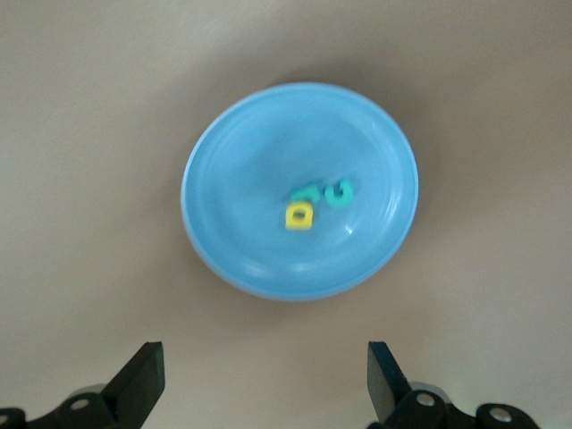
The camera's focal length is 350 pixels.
the blue plate width estimate: 19.5cm
the blue plate observed depth: 28.3cm
